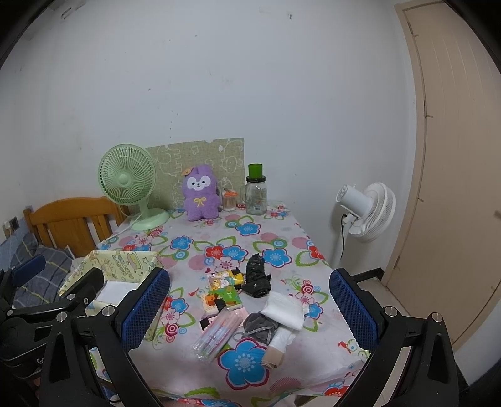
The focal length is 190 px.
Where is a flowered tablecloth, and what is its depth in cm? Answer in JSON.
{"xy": [250, 363], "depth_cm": 23.3}
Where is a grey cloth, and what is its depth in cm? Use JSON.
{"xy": [260, 326], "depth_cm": 27.1}
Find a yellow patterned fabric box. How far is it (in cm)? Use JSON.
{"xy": [122, 266], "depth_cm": 35.6}
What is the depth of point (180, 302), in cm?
35.1
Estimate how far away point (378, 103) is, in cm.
71.0
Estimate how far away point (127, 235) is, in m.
0.601
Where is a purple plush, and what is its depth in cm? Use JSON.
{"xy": [200, 194], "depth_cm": 68.8}
